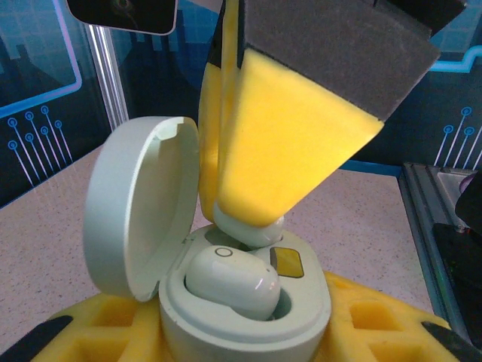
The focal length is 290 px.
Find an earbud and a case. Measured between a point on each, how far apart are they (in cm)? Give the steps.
Earbud: at (255, 236), depth ≈ 7.6 cm
Case: at (304, 314), depth ≈ 5.7 cm
Difference across the image ≈ 1.4 cm
Depth difference = 7.6 − 5.7 = 1.9 cm
Distance = √(difference across the image² + depth difference²) = √(1.4² + 1.9²) = 2.4 cm
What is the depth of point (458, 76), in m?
0.536
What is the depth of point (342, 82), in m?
0.063
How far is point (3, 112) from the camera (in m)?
0.536
